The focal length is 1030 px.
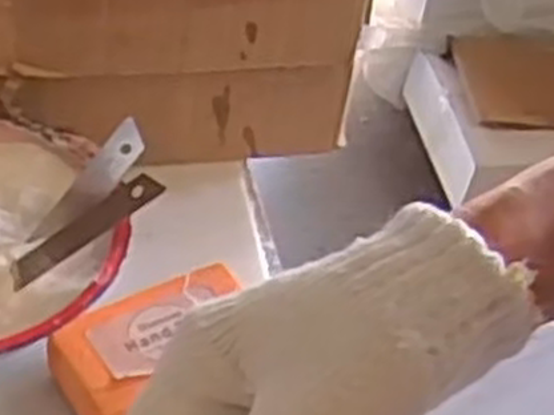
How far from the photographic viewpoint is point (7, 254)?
47.7 centimetres

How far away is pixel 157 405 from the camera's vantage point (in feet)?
0.957

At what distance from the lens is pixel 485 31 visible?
1.646 m

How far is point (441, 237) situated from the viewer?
0.286 m

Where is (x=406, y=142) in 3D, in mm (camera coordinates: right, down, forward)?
(227, -111, 1816)

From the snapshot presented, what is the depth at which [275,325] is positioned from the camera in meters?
0.283

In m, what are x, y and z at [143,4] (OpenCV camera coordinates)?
(-0.066, -0.099, 0.518)

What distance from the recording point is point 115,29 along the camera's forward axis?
523mm

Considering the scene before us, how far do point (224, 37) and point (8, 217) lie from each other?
14.5 cm

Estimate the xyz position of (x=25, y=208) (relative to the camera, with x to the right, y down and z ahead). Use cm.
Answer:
(-12.1, 0.1, 50.0)

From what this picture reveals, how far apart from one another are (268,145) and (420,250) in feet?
1.070

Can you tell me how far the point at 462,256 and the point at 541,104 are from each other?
1.377 metres

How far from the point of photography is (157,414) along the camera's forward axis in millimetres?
291

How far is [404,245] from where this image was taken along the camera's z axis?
288 mm

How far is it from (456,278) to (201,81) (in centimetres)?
30.4

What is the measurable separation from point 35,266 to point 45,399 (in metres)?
0.061

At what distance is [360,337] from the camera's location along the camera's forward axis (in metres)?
0.273
